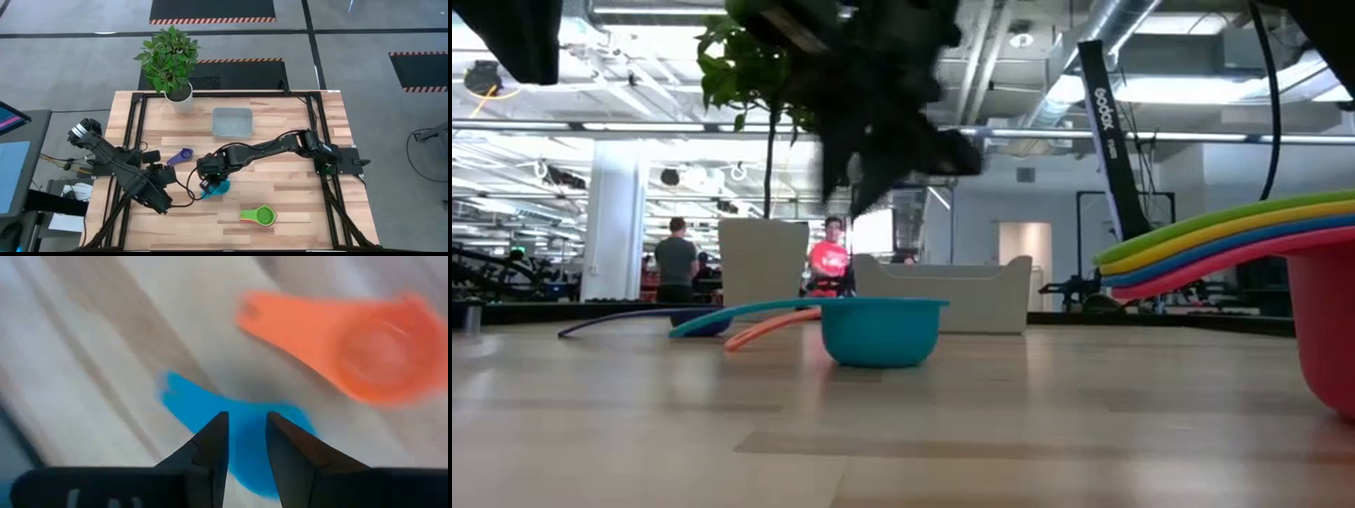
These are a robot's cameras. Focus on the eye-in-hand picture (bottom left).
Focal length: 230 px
Give the vertical distance between the gripper's pointing direction and the orange measuring cup at (379, 351) in the hand-mounted camera view. Up 23 mm.
what sideways move puts the gripper in line with the orange measuring cup at (379, 351)? Right 91 mm.
Distance from the jaw tips to the orange measuring cup at (379, 351) along the approach axis? 55 mm.
